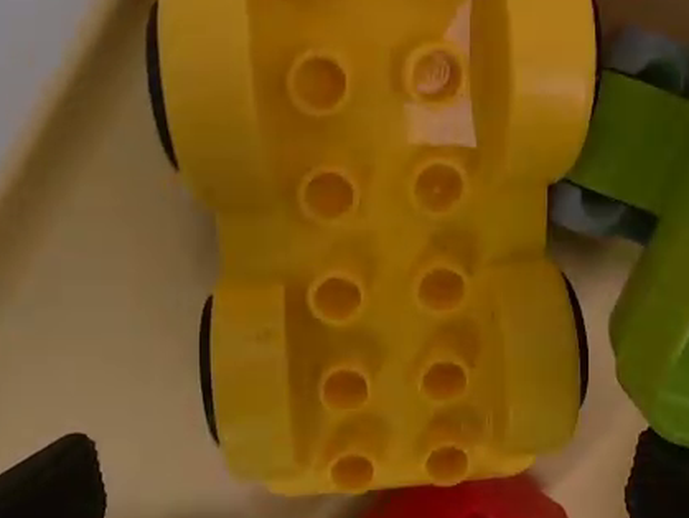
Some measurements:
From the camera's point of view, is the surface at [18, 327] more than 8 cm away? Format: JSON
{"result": true}
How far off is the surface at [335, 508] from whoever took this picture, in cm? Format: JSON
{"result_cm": 15}
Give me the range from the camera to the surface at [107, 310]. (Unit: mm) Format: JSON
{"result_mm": 129}
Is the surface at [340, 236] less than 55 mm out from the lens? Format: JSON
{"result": false}
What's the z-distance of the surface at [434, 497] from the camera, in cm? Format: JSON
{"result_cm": 13}
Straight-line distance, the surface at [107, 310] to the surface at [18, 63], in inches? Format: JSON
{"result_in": 2}
